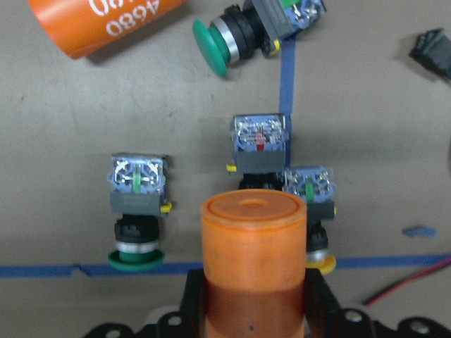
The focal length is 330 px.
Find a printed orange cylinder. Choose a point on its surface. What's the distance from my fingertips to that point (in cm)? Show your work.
Where the fingertips would meet: pixel (252, 287), depth ≈ 16.0 cm
Printed orange cylinder: pixel (254, 232), depth ≈ 12.4 cm
Forward = object depth - fingertip depth = 12.4 - 16.0 = -3.6 cm
Right of the fingertips ≈ -0.2 cm
Down from the fingertips ≈ -3.4 cm
Total distance = √(forward² + right² + down²) = √((-3.6)² + (-0.2)² + (-3.4)²) = 5.0 cm
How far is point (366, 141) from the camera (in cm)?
24.8
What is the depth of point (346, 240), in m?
0.261
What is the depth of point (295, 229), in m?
0.130
